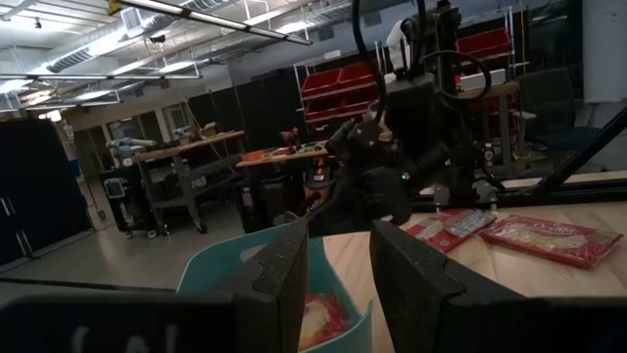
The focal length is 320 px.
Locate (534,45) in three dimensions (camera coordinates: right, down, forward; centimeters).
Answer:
(254.1, -155.1, 363.9)

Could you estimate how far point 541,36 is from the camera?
11.937 ft

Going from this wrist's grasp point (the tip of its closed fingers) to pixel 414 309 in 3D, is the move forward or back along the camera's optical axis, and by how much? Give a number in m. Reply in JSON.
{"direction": "back", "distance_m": 0.038}

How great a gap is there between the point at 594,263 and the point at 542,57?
165.87 inches

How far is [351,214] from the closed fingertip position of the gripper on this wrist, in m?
0.216

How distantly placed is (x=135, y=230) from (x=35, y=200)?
4.441ft

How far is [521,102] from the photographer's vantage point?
3.097 meters

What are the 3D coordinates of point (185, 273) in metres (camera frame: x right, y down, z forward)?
(-0.158, 0.114, 0.385)

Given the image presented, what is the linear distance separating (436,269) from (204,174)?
13.872 feet

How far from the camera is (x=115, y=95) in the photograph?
17.681 feet

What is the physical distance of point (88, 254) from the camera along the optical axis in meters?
3.989

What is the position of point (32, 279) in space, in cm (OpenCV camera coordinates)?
(-318.1, 113.2, 353.1)

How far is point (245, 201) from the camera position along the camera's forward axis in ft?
11.511

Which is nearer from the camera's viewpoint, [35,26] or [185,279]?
[185,279]

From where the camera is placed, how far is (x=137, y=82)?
5.416m

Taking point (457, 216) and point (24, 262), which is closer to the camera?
point (457, 216)

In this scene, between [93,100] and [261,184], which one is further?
[93,100]

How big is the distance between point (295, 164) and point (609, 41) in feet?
11.958

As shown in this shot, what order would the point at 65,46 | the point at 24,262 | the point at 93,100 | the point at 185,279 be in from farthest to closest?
the point at 93,100
the point at 65,46
the point at 24,262
the point at 185,279

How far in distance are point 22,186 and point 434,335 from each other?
217.34 inches

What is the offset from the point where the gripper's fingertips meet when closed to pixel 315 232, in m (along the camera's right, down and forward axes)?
(-0.010, 0.037, 0.224)

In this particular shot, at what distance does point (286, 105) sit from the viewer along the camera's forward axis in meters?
4.381

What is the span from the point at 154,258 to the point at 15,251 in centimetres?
214.3

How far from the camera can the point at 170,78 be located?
5412 mm

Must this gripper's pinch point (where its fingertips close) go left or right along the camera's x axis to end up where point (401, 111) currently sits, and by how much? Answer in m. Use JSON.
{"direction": "right", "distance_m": 0.082}

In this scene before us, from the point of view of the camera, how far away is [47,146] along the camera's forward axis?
170.39 inches

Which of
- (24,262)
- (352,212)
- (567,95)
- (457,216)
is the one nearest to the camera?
(352,212)
